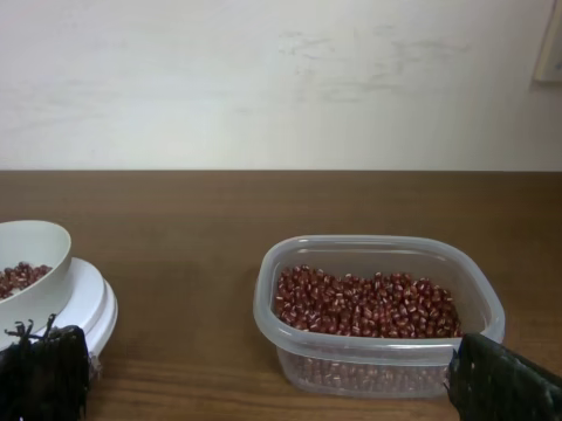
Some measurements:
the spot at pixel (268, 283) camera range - 274mm.
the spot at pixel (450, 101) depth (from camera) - 566mm.
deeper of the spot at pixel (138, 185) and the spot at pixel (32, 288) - The spot at pixel (138, 185).
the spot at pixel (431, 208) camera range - 510mm.
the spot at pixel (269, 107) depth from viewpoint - 586mm.
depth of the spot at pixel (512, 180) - 583mm.
